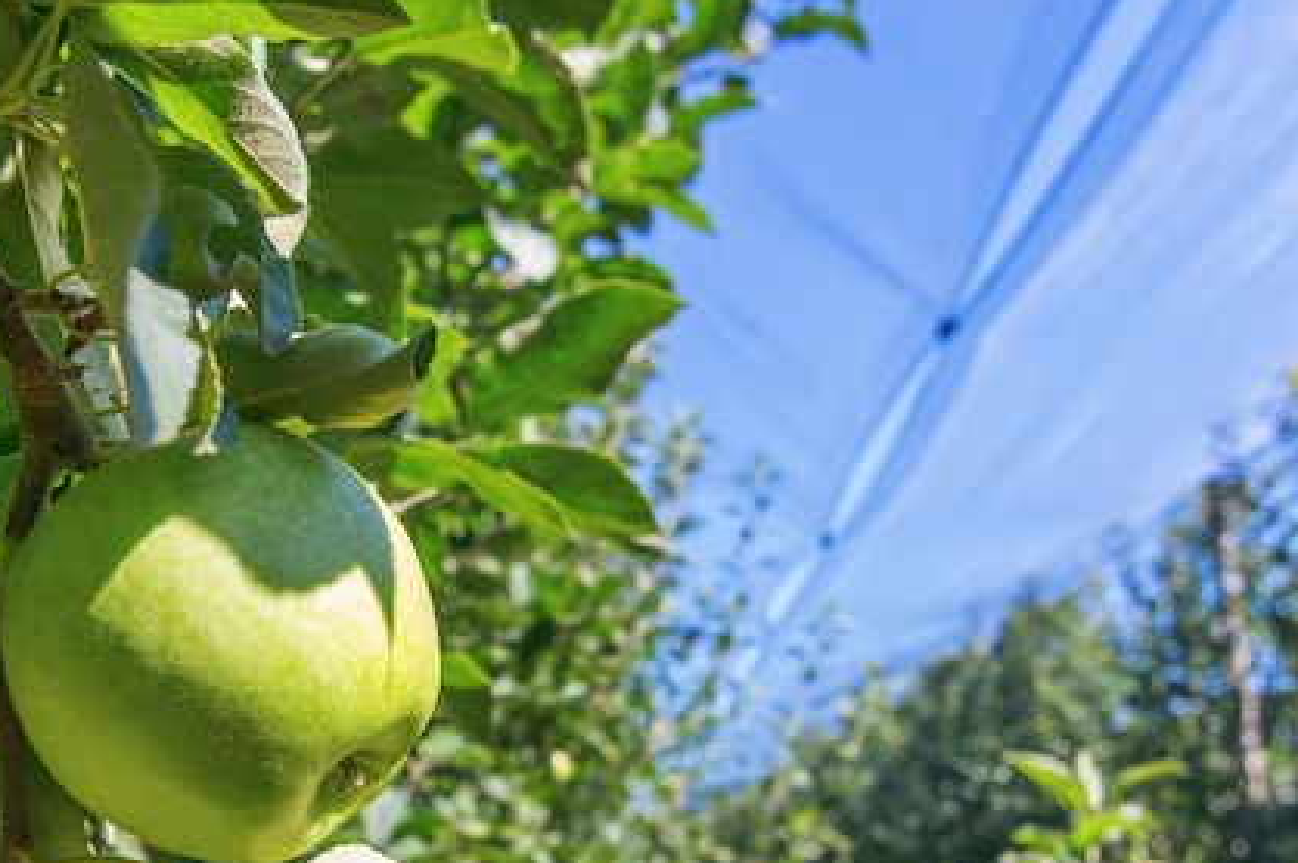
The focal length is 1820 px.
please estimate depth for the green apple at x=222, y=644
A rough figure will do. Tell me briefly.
It's 299 millimeters away.
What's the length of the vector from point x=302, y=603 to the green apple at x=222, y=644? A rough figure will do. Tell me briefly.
About 15 millimeters apart.
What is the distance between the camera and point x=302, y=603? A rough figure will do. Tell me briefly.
Around 305 millimeters.
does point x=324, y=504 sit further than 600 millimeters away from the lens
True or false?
false
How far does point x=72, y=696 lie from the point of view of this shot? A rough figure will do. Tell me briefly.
Approximately 300 millimeters.
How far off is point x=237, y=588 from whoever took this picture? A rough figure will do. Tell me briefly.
It's 302 millimeters away.
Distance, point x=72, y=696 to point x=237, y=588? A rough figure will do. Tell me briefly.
Around 32 millimeters, point to point.
